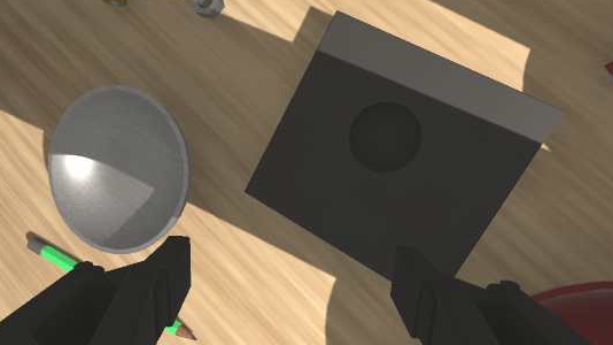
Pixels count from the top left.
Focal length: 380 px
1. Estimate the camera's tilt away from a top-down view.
13 deg.
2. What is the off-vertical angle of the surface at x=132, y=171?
90 deg.
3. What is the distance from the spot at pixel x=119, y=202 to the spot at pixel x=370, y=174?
16 cm.
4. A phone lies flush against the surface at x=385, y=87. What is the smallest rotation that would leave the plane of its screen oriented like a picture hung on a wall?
90 deg.
